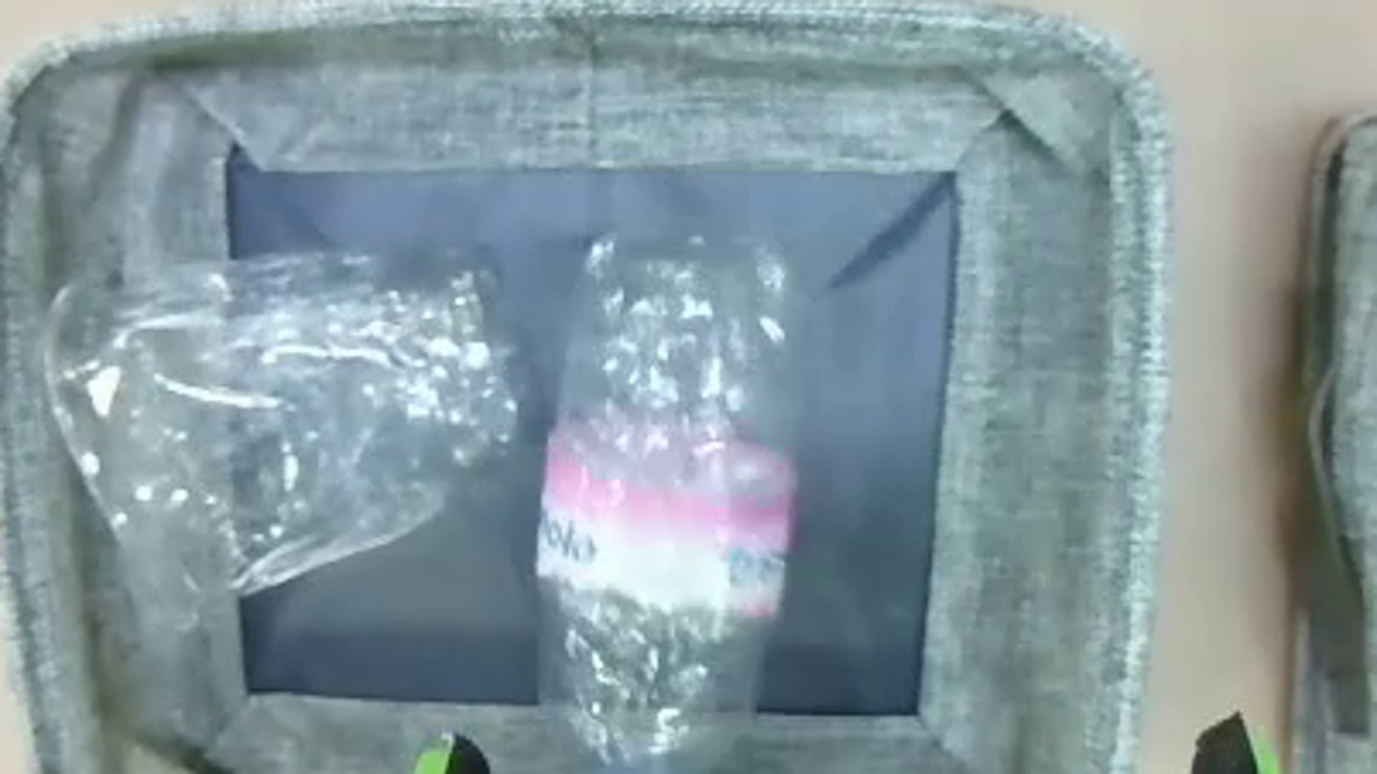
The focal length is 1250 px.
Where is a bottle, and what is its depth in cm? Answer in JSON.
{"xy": [669, 474], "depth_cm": 30.0}
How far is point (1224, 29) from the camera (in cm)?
32.5
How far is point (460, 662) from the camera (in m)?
0.36
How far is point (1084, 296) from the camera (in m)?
0.32
